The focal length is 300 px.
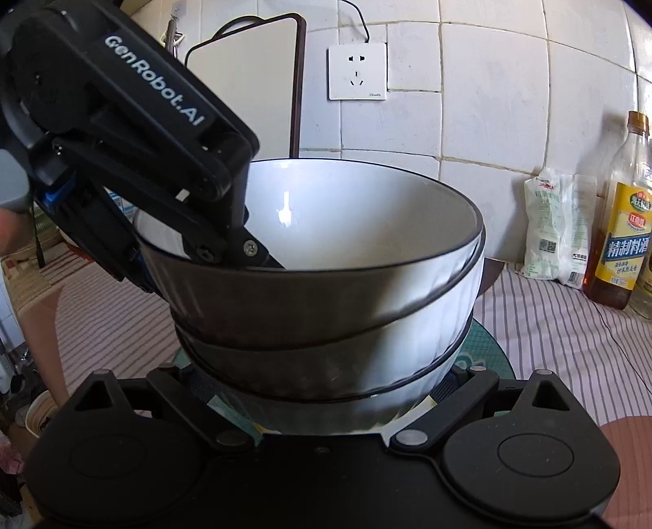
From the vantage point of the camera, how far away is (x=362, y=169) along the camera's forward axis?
0.449 ft

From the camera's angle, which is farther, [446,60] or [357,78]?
[357,78]

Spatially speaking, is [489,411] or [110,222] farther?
[110,222]

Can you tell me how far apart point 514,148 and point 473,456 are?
40.1 cm

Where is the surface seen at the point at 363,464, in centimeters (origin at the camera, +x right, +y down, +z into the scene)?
(0.8, 3.5, 5.0)

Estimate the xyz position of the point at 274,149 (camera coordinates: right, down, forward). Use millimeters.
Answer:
(-69, -193, 416)

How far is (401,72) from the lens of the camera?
0.330 metres

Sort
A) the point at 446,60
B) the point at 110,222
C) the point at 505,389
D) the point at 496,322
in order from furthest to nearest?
1. the point at 446,60
2. the point at 496,322
3. the point at 110,222
4. the point at 505,389

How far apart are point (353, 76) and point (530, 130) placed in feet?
0.826

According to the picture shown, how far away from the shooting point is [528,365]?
0.202 metres

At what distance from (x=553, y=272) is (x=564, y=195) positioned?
101 mm

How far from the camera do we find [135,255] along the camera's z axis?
0.123m

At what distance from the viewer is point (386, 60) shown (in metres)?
0.325

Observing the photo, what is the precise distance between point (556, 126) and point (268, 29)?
440 mm

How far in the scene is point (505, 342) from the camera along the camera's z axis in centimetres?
22.9

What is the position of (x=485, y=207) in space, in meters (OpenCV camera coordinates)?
(0.225, -0.101, 0.366)

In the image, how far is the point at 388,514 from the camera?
0.123 feet

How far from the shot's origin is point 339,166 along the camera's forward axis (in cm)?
13.9

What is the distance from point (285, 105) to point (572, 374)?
1.552 feet

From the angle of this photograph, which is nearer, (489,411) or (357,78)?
(489,411)

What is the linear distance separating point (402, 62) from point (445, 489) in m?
0.442

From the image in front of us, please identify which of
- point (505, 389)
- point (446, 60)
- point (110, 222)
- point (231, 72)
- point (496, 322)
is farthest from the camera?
point (231, 72)

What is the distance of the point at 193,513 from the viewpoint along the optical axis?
0.035 meters
